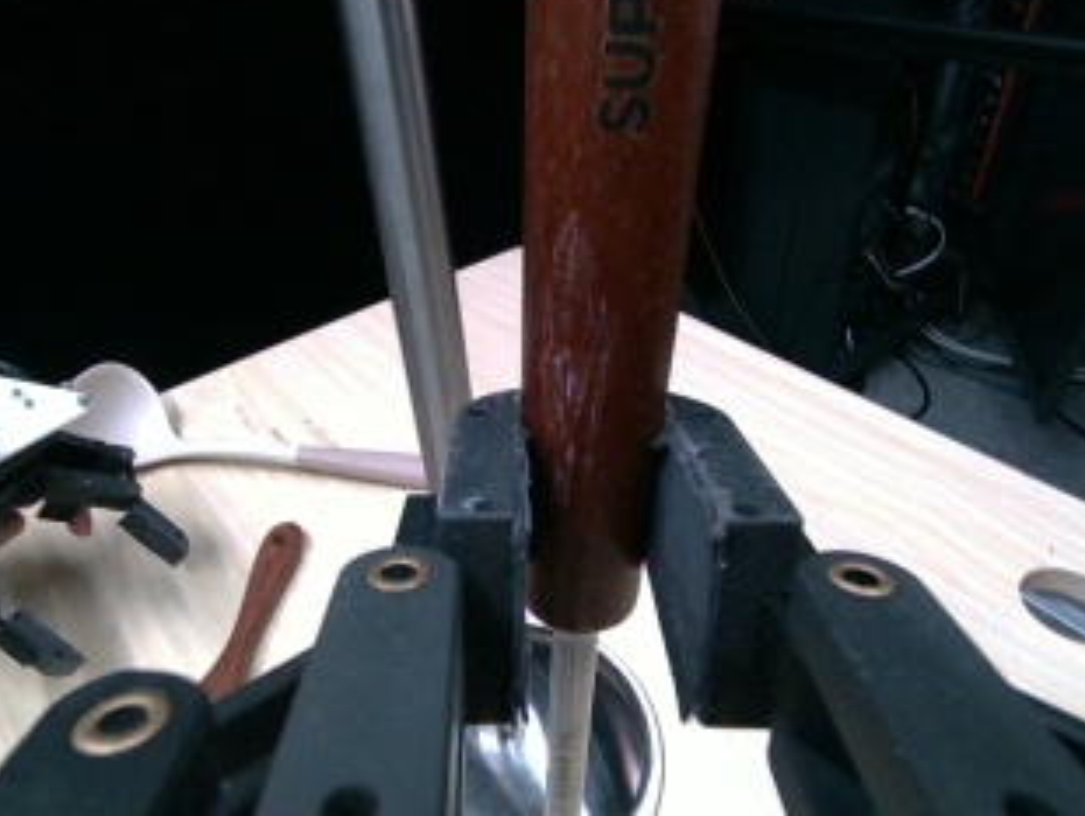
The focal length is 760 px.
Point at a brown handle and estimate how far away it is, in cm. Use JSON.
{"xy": [621, 33], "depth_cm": 6.9}
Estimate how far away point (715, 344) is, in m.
0.611
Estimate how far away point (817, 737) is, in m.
0.070
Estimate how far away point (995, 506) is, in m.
0.454
